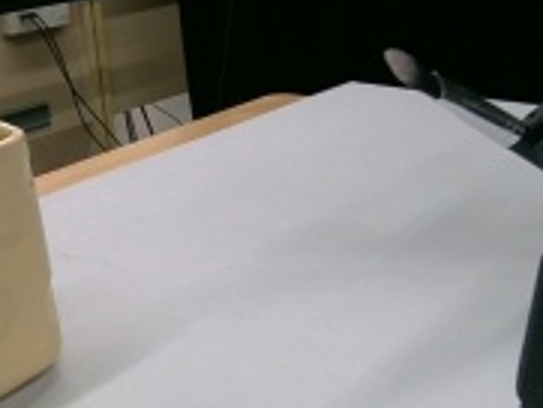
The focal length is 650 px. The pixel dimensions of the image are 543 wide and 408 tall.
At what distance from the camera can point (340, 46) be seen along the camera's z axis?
1.682 m

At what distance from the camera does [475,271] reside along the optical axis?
0.363 m

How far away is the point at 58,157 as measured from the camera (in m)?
1.836

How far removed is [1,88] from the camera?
1539mm

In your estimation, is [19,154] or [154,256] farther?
[154,256]

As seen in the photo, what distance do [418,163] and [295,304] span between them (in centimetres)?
21.6

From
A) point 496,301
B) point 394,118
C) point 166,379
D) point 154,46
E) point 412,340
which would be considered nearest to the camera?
point 166,379

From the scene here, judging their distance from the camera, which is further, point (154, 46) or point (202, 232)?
point (154, 46)

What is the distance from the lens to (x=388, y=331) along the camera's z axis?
312 millimetres

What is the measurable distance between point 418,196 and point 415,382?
7.82 inches

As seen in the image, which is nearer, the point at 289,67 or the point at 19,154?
the point at 19,154

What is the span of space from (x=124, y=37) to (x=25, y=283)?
165.9 centimetres

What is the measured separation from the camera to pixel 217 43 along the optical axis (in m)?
1.648

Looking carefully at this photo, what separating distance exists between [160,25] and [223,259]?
163.4 cm

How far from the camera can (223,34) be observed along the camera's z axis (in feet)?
5.368

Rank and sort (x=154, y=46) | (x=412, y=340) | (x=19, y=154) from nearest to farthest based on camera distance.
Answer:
(x=19, y=154), (x=412, y=340), (x=154, y=46)

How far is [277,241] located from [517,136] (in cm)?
14.9

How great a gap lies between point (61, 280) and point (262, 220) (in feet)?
0.447

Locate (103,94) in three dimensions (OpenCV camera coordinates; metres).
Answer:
(-0.471, -0.308, 1.793)

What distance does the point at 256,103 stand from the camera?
2.560ft

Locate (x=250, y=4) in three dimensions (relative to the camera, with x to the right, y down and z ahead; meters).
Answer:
(-0.058, -0.482, 1.627)

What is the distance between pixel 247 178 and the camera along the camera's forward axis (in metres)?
0.499

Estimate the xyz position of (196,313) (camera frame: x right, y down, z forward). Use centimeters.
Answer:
(-3.8, 5.5, 32.6)
